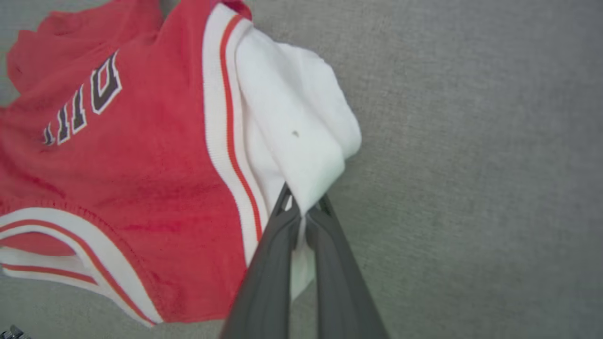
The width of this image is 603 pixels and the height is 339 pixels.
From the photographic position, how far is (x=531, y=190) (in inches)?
4.90

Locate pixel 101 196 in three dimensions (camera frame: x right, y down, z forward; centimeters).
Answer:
(-11.5, 1.8, 12.9)

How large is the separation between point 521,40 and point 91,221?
0.294 m

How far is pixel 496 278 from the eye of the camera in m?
0.119

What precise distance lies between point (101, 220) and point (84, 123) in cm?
5.9

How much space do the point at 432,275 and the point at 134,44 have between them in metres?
0.214

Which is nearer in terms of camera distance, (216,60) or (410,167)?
(216,60)

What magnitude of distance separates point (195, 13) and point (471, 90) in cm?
16.2

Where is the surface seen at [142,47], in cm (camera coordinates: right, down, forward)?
(-8.9, -6.7, 12.6)

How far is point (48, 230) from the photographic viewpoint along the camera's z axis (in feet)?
0.430

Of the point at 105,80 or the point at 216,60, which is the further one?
the point at 105,80

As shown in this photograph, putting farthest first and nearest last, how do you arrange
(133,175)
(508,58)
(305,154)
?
(508,58), (133,175), (305,154)

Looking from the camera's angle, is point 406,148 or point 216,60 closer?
point 216,60

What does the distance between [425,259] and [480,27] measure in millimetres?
157

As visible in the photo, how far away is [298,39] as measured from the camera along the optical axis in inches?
6.29

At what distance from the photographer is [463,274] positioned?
12.1 cm

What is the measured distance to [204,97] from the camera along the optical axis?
0.350 feet

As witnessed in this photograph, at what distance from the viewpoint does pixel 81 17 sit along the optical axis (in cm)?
17.3

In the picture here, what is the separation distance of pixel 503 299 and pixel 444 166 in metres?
0.077

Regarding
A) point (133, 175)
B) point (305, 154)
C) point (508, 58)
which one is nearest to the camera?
point (305, 154)

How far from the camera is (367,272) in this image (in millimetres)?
127

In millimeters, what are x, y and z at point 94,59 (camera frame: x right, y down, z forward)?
(-144, -75, 154)

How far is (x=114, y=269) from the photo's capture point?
0.121m
